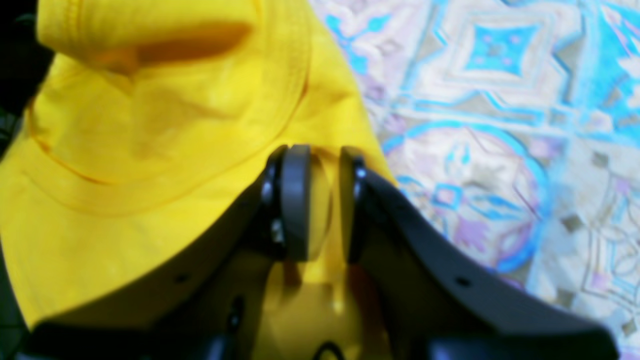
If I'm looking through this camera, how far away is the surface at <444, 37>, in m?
0.166 meters
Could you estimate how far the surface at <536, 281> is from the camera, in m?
0.124 meters
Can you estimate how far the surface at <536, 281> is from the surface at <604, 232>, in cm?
3.6 centimeters
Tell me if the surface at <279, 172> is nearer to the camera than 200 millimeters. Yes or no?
yes
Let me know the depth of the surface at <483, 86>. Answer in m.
0.152 meters
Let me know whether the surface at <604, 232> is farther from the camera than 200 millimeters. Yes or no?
no
